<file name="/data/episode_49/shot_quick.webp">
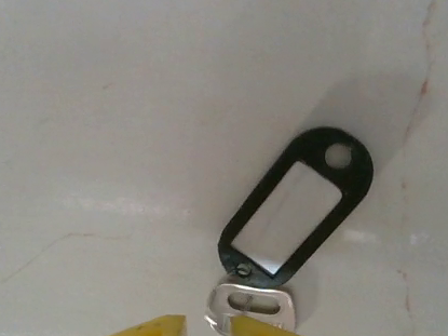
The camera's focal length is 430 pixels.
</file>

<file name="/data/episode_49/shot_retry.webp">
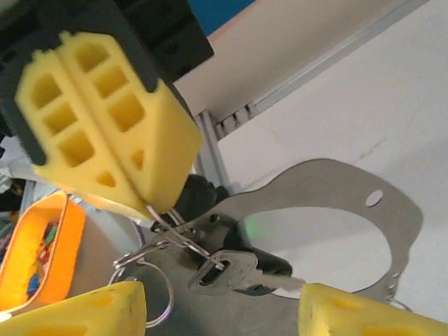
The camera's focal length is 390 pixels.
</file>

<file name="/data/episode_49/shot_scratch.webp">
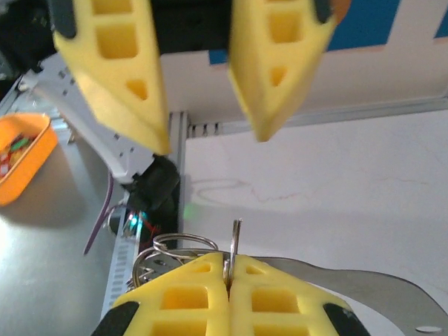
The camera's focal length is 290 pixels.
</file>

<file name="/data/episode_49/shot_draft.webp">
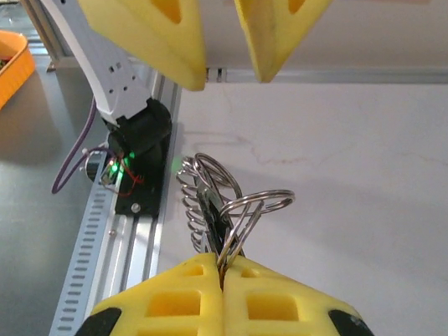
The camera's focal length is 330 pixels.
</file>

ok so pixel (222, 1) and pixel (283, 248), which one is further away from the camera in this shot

pixel (222, 1)

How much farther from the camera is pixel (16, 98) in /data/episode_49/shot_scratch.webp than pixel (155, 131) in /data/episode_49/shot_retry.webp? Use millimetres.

791 mm

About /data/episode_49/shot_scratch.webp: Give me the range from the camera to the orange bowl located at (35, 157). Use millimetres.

665 mm

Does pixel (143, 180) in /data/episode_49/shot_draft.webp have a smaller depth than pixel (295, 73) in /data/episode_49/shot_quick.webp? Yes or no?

no

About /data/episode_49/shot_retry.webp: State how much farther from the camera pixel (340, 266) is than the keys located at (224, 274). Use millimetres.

315 mm

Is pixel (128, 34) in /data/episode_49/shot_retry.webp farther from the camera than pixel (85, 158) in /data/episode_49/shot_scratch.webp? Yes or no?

no

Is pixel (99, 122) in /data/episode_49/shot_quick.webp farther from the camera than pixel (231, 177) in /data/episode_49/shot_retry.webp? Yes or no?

no

